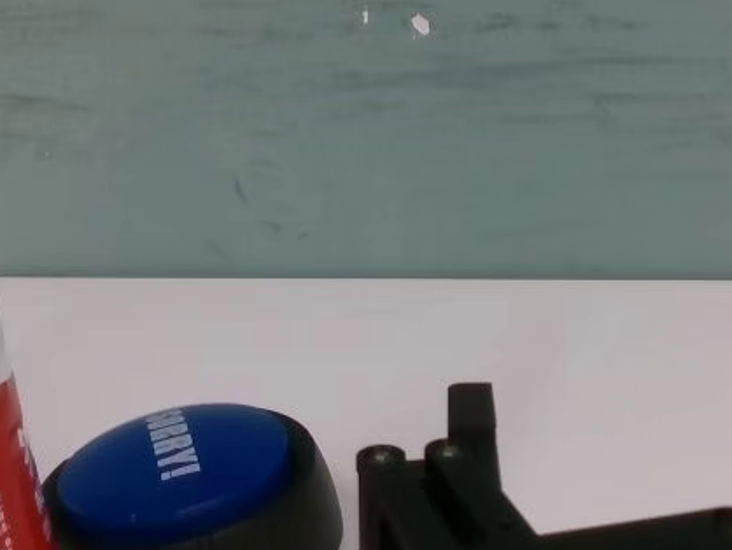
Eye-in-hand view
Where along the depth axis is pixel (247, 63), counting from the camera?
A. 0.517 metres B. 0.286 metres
A

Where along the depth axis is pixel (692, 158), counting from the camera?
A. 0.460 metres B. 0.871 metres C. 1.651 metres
A

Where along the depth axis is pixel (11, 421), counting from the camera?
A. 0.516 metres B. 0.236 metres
B

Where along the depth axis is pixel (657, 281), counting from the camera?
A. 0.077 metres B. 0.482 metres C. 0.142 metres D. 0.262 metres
B

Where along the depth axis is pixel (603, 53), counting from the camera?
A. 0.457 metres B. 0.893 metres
A

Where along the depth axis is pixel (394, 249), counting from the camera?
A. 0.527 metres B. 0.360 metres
A

